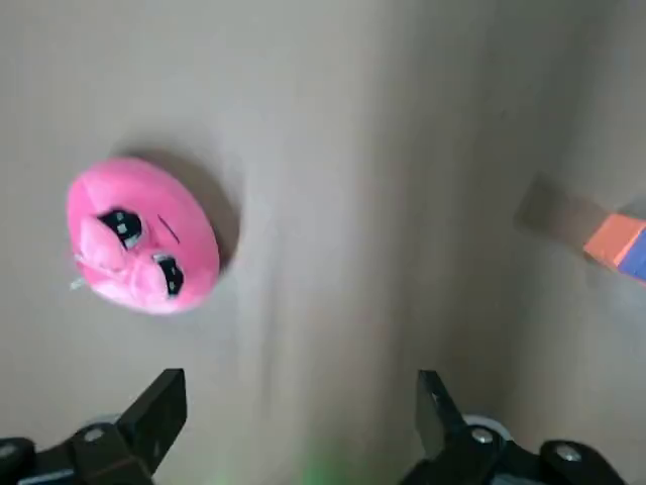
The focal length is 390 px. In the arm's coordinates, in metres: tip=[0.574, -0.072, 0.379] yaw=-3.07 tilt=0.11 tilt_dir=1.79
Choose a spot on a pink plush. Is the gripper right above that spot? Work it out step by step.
Pink plush: at (142, 237)
Spot straight below the gripper: (318, 218)
Error right in the picture: about -0.170 m
Error up in the picture: about 0.006 m (measured in the arm's xy plane; from this camera angle, the point appears below the landing spot)
Picture right, in the arm's axes = (cos(yaw), sin(yaw)) = (cos(-3.07), sin(-3.07)) = (-0.997, -0.072)
Picture up, in the arm's axes = (-sin(yaw), cos(yaw)) = (0.072, -0.997)
Move = error right * picture right + error up * picture up = -0.170 * (-0.997, -0.072) + 0.006 * (0.072, -0.997) = (0.170, 0.006) m
Goal = tip + move = (0.574, -0.072) + (0.170, 0.006) = (0.744, -0.066) m
Distance to move = sqrt(0.170^2 + 0.006^2) = 0.170 m
Lined up (within 0.02 m)? 0.170 >= 0.02, so no
